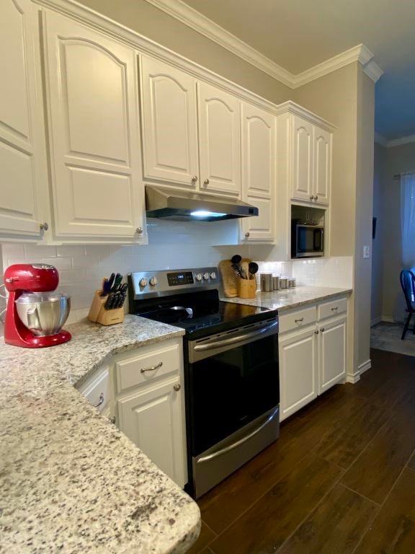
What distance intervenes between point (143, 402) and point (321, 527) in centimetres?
100

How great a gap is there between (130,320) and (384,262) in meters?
4.69

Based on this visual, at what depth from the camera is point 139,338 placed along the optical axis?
132 centimetres

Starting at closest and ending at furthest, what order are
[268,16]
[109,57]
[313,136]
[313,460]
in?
[109,57] < [313,460] < [268,16] < [313,136]

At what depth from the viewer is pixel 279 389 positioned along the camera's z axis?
6.50 ft

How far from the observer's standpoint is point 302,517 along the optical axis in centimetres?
142

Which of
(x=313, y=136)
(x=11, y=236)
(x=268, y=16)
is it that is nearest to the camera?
(x=11, y=236)

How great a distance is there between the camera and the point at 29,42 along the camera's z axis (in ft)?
3.90

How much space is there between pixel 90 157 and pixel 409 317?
13.8 feet

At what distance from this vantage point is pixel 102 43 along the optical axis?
1.42 metres

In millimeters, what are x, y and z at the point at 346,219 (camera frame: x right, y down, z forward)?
(1291, -533, 2750)

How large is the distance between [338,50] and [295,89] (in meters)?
0.54

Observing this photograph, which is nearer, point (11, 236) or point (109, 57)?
point (11, 236)

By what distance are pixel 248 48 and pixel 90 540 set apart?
3.13 meters

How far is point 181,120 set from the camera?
1.75 meters

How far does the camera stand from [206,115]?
188cm

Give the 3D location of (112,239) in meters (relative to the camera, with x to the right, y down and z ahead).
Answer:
(-0.49, -0.20, 1.52)

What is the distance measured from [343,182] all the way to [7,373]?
2.87 metres

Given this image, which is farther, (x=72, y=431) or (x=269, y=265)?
(x=269, y=265)

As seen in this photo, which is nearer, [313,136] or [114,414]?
[114,414]

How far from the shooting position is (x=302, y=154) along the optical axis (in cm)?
249

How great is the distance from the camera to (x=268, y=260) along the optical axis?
2619 millimetres

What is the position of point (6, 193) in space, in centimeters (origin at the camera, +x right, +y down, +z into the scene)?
(-74, -31, 109)
